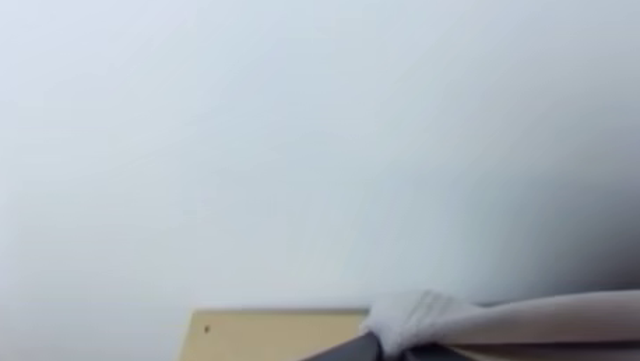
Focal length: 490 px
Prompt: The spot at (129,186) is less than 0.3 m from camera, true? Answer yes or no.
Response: No

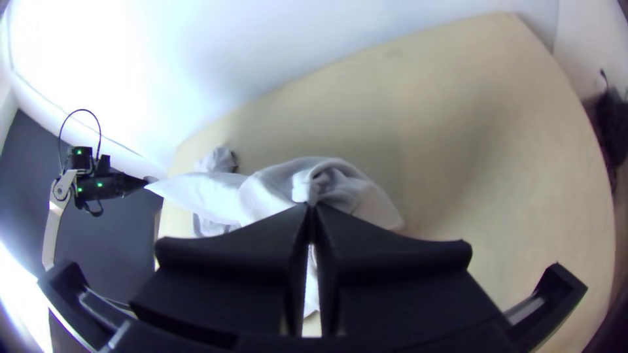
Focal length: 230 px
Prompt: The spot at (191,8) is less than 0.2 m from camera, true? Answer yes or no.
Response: No

